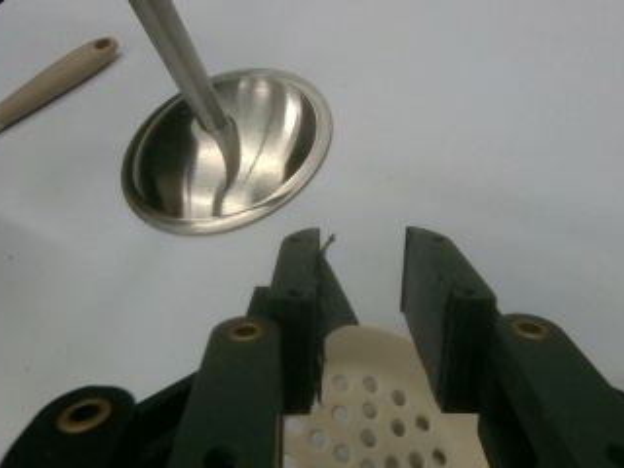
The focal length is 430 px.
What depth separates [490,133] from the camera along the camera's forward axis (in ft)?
0.826

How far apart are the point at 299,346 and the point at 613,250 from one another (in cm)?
19.2

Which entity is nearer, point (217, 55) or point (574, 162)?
point (574, 162)

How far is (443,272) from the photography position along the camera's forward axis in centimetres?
7.9

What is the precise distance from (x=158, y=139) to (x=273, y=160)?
91mm

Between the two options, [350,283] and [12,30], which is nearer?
[350,283]

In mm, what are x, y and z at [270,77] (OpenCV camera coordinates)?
(-31, -116, 314)

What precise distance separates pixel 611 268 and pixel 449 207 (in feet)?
0.266

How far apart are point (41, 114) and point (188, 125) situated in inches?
6.20

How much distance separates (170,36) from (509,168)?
0.648 ft

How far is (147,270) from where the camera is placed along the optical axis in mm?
253

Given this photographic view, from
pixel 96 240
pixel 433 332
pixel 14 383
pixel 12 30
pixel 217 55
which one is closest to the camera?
pixel 433 332

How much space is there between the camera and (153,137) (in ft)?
0.998

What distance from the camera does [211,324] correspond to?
225mm

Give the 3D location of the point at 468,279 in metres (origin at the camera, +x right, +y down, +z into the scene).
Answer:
(0.028, 0.008, 0.076)

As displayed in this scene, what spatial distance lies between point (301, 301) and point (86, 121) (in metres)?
0.337

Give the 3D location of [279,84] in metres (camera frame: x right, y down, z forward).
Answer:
(-0.023, -0.108, 0.307)

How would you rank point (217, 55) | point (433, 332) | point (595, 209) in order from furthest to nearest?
point (217, 55)
point (595, 209)
point (433, 332)

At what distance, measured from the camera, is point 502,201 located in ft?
0.742

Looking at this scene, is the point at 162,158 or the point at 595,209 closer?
the point at 595,209

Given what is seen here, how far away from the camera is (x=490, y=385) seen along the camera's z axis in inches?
2.74

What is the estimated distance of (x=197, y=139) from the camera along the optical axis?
0.292 metres

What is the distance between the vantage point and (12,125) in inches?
14.28
